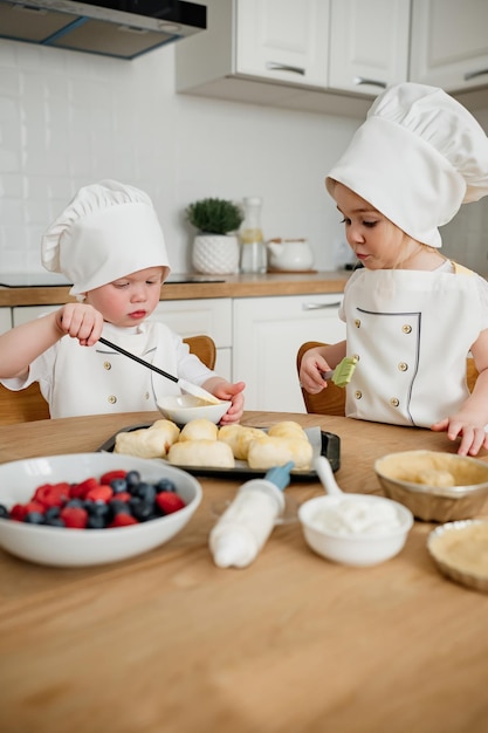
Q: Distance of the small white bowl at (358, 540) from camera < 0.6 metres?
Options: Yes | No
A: No
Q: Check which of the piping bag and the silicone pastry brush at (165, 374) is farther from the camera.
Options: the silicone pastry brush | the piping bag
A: the silicone pastry brush
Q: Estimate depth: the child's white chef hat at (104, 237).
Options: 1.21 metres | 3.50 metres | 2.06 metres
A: 2.06 metres
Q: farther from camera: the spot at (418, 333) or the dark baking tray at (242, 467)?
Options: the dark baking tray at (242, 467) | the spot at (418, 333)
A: the spot at (418, 333)
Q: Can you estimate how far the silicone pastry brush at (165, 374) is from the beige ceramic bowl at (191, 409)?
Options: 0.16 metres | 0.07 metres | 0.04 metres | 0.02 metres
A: 0.16 metres
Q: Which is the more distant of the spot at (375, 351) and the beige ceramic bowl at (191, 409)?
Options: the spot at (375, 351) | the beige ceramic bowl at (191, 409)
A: the spot at (375, 351)
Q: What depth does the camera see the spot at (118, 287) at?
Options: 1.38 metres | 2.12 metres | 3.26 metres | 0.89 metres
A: 2.12 metres
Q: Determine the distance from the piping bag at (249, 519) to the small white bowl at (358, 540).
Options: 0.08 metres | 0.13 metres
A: 0.13 metres
